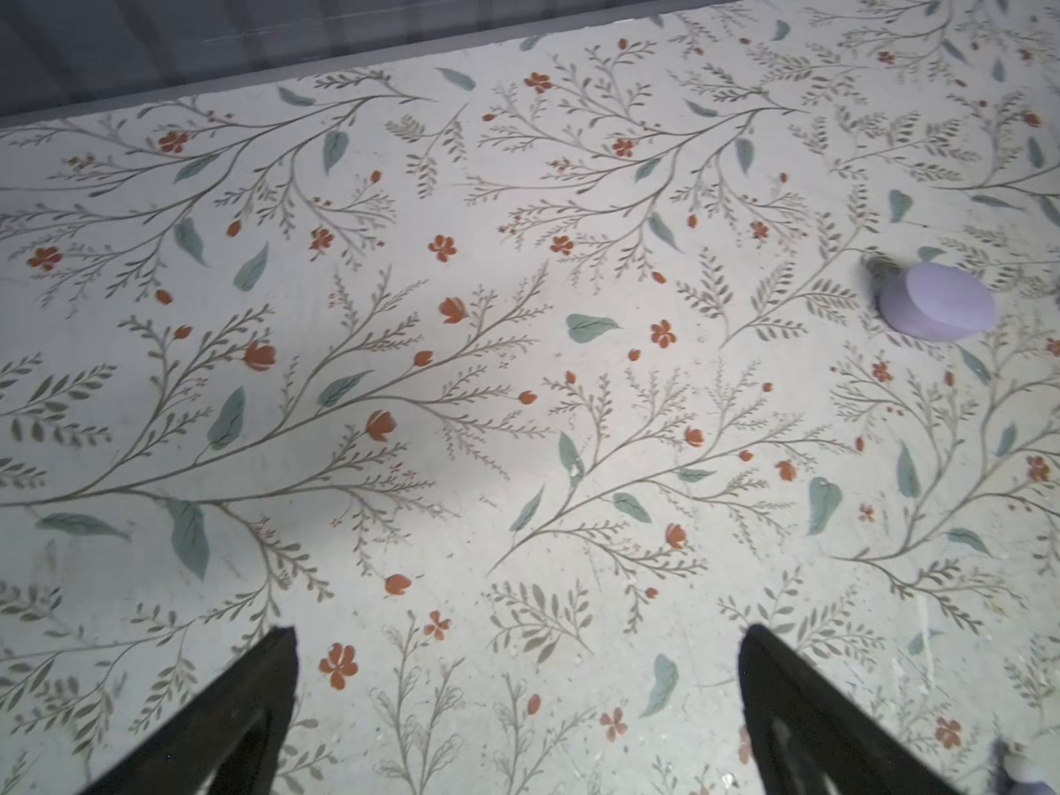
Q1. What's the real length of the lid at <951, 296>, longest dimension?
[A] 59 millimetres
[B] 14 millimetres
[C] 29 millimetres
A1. A

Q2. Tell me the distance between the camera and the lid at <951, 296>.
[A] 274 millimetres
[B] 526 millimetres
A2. A

